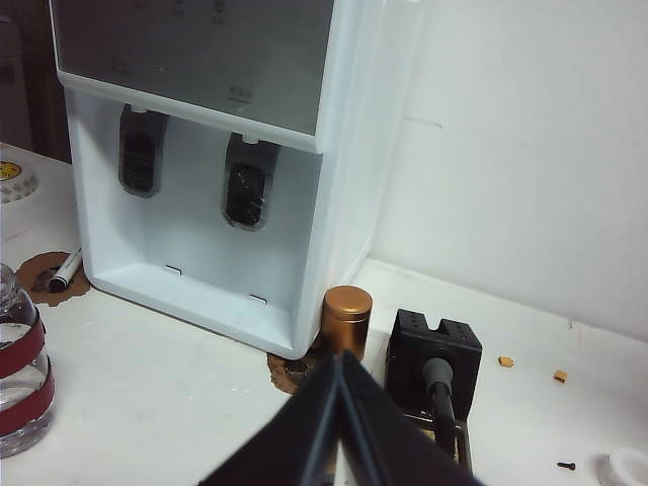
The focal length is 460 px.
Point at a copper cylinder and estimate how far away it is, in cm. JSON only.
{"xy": [347, 303], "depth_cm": 42.7}
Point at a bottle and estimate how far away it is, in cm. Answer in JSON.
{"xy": [25, 369], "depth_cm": 29.8}
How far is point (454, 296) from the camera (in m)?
0.59
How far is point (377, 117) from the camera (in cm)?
42.7
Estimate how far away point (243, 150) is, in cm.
36.9
